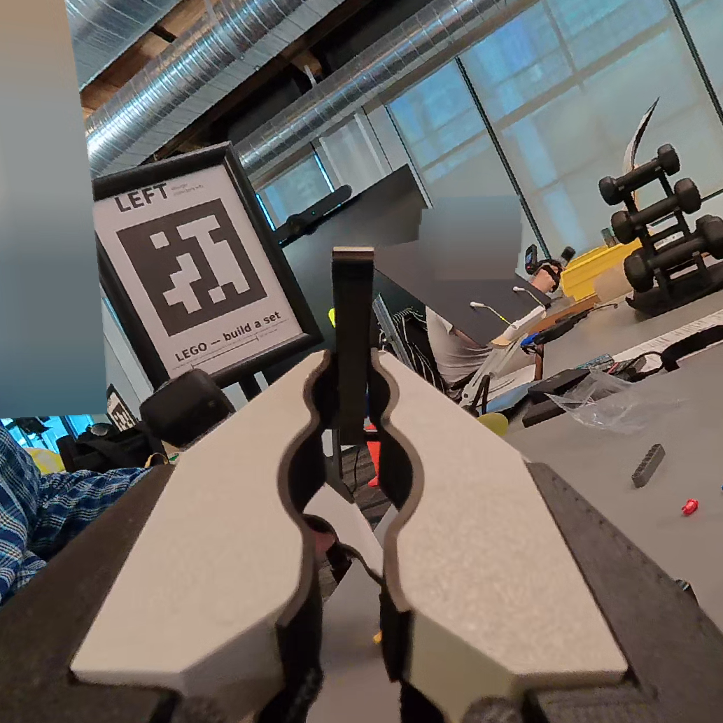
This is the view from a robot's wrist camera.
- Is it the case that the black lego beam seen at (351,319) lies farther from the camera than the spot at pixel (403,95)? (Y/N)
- N
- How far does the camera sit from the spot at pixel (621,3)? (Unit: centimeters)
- around 461.9 centimeters
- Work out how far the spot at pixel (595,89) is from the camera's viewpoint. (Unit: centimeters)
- around 475.3 centimeters
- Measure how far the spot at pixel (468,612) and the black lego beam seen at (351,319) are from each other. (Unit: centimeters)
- around 7.3 centimeters
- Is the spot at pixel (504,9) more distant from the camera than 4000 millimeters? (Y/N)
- Y
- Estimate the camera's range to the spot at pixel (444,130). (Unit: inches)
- around 202.3 inches
